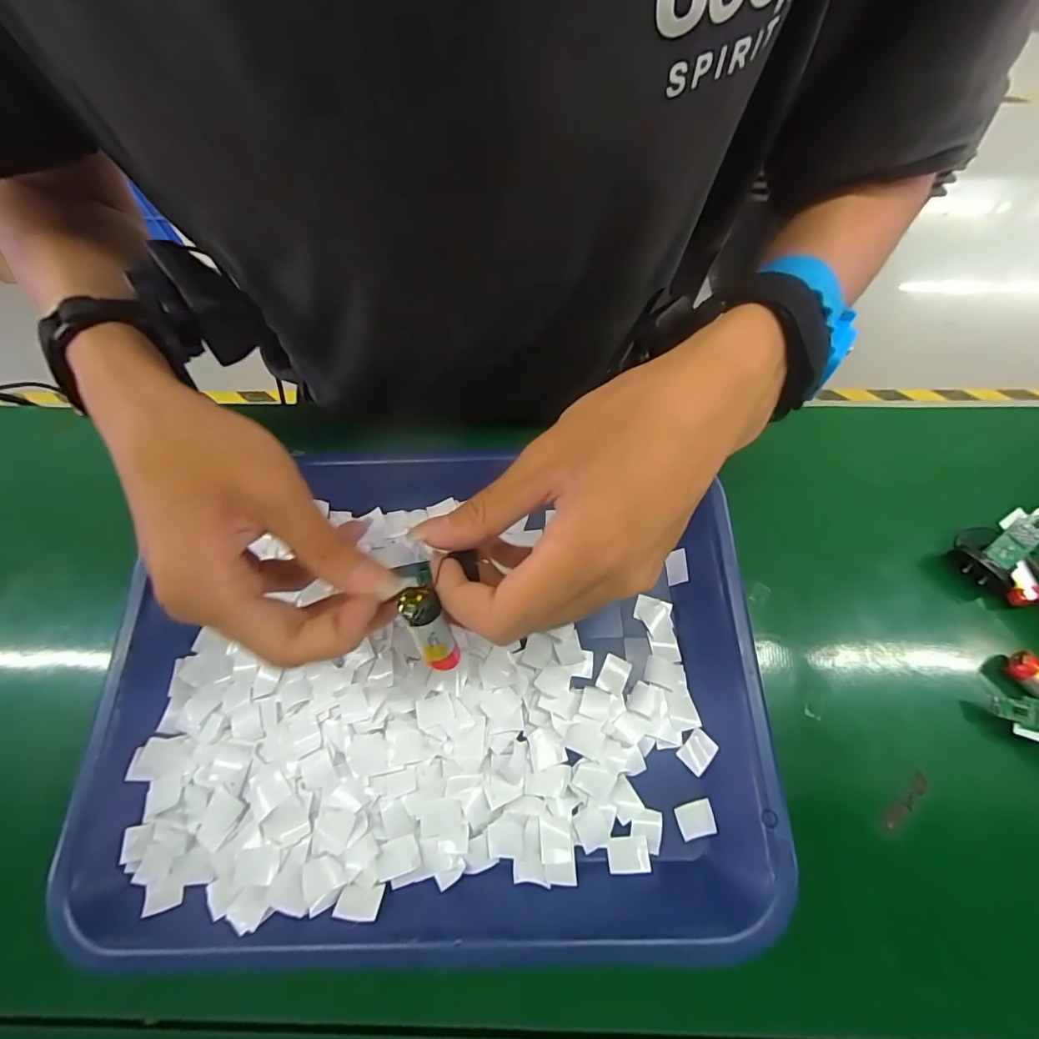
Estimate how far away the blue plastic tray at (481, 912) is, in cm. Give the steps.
Opposite edges: (47, 874), (799, 870)
True span ≈ 41.3 cm
Apparent span = √((799 − 47)² + (874 − 870)²) = 752 px
Focal length ≈ 490 px
Depth = focal length × true span / apparent span = 490 × 41.3 / 752 = 26.9 cm
